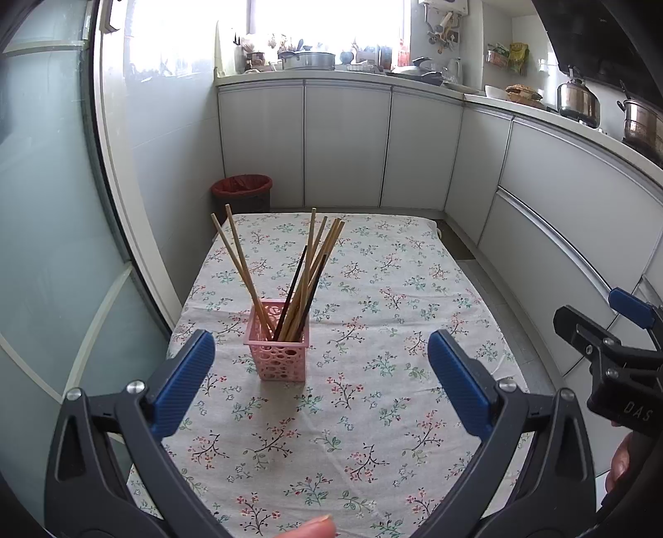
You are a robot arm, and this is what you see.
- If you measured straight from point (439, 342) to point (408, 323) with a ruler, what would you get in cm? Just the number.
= 36
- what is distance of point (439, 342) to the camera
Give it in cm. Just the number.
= 10
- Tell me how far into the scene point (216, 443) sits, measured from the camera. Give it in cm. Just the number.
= 24
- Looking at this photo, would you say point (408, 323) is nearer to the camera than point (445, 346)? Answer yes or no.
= no
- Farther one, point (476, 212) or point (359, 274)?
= point (476, 212)
